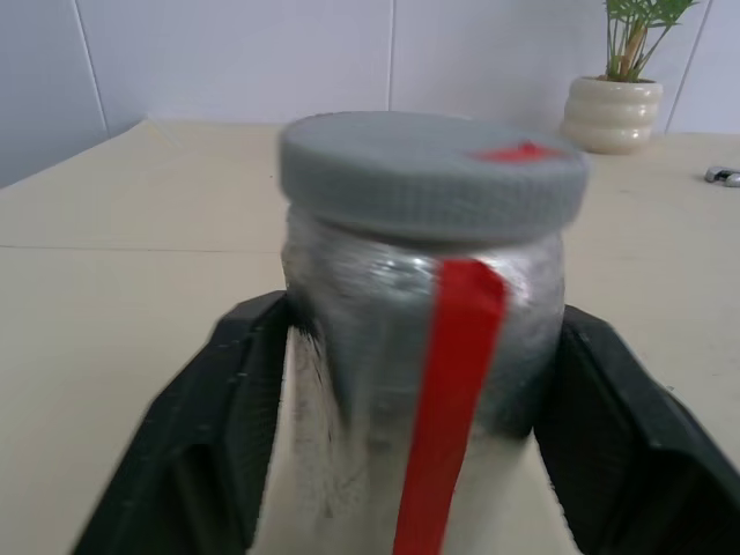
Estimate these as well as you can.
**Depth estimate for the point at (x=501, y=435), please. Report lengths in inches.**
3.0 inches

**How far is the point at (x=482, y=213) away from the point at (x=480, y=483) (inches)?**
1.9 inches

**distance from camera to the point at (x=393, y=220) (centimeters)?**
6.1 centimeters

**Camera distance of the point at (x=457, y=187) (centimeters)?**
5.9 centimeters

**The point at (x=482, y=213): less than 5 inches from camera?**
Yes

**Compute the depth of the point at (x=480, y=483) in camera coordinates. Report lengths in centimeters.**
7.9 centimeters

